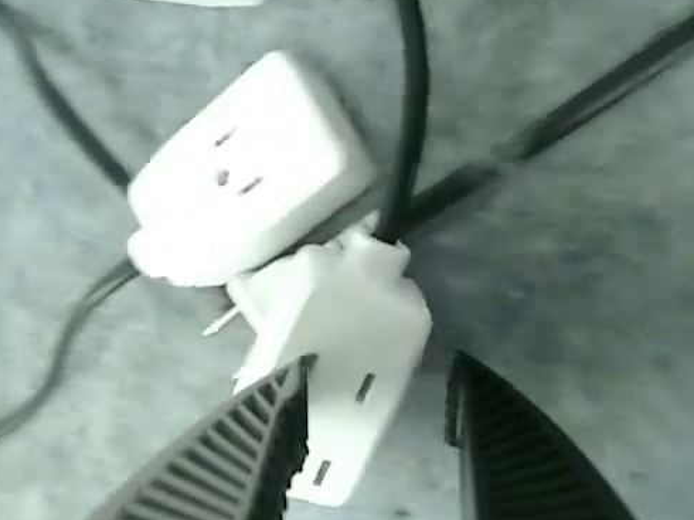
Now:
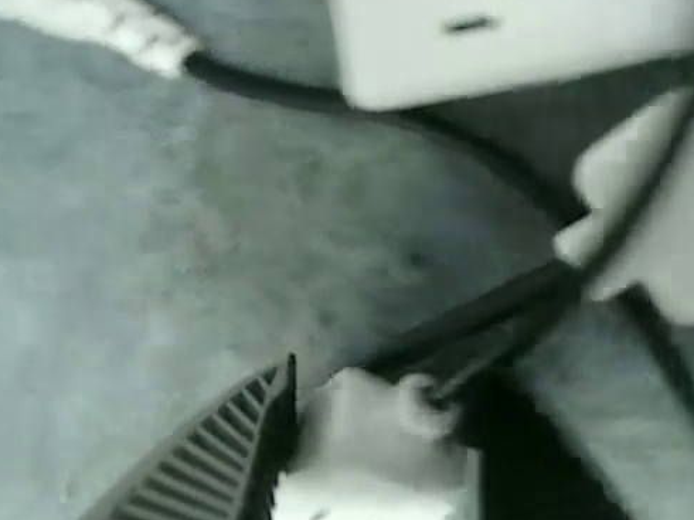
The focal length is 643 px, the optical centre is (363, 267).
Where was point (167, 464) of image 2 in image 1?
on the gripper
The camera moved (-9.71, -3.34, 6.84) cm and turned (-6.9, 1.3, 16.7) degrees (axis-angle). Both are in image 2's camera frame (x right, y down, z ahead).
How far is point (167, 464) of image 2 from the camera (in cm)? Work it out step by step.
Same point in image 1: it moves with the camera, so can't triangulate
Estimated depth ≈ 9.4 cm
